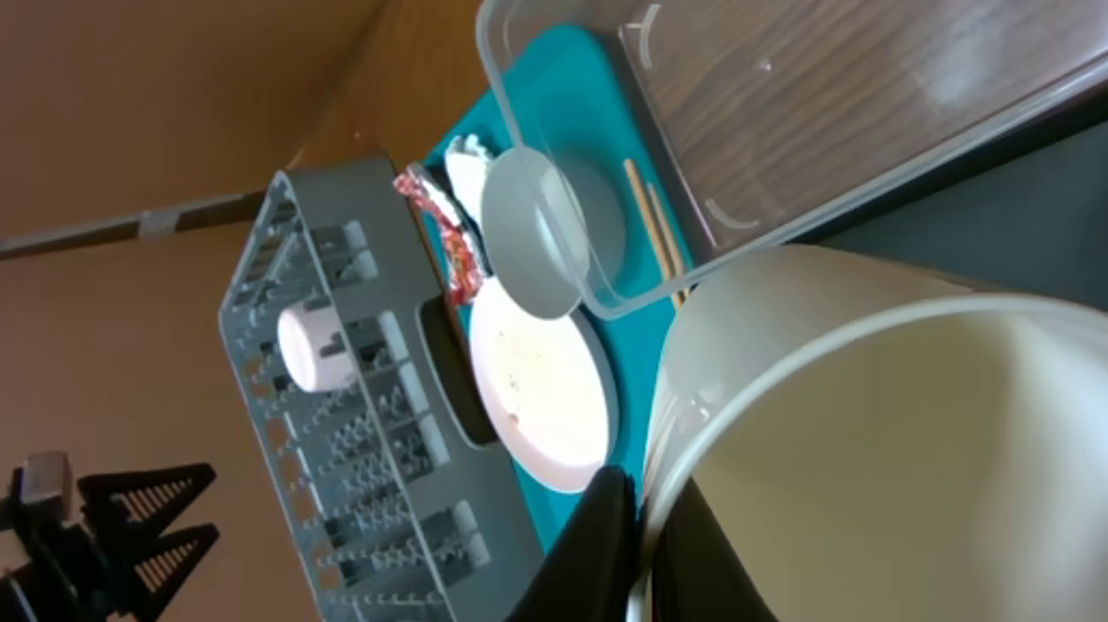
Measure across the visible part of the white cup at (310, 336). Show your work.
True size ≈ 10.3 cm
Edges: (299, 302), (328, 390)
Size in pixels = √((328 − 299)² + (390 − 302)²) = 93 px
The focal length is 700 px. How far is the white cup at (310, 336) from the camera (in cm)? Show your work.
Depth = focal length × true size ÷ size in pixels = 700 × 10.3 ÷ 93 = 77.5 cm
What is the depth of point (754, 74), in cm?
37.6
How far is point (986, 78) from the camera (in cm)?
29.3
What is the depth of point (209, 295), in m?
1.10
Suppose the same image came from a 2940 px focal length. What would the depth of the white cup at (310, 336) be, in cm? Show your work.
Depth = focal length × true size ÷ size in pixels = 2940 × 10.3 ÷ 93 = 325.6 cm
